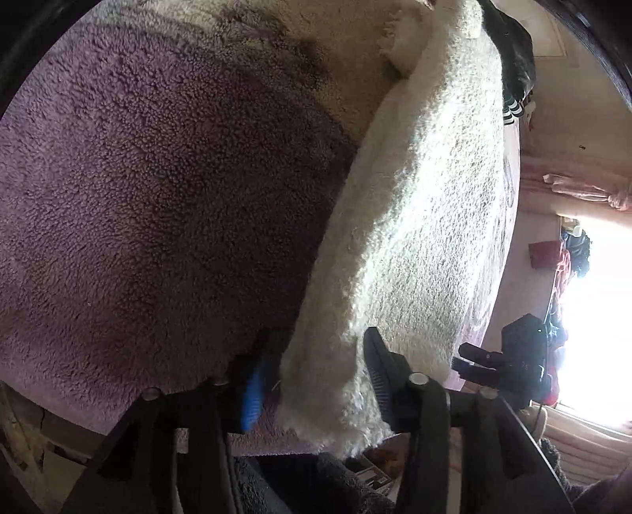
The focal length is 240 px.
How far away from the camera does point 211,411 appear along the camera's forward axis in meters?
0.062

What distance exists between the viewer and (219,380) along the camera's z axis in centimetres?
7.8

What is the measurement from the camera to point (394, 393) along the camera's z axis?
7.5cm

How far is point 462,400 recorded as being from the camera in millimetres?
67

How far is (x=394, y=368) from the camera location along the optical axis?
8.7 centimetres

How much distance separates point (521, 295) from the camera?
1035 millimetres

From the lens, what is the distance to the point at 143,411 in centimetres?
5.6

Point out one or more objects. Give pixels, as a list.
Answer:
- white fuzzy sweater (415, 245)

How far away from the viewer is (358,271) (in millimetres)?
109
